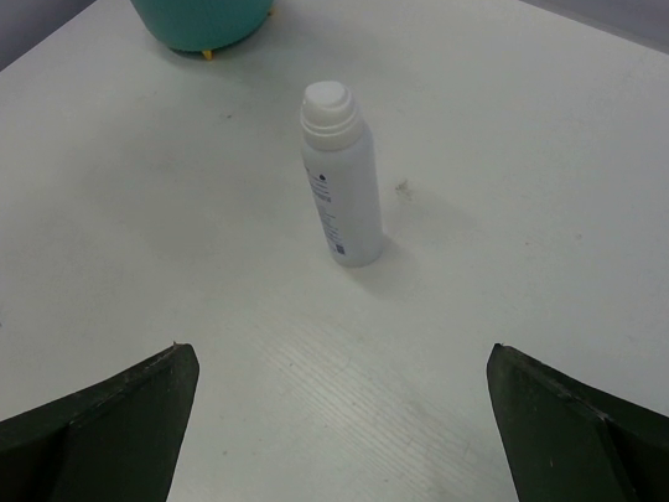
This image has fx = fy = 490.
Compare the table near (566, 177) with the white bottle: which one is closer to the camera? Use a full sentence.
Comparing how far the table and the white bottle are from the camera, the nearer is the white bottle.
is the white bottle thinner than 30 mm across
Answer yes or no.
no
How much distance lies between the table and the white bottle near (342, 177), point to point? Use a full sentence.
The direct distance between the table and the white bottle works out to 211 mm.
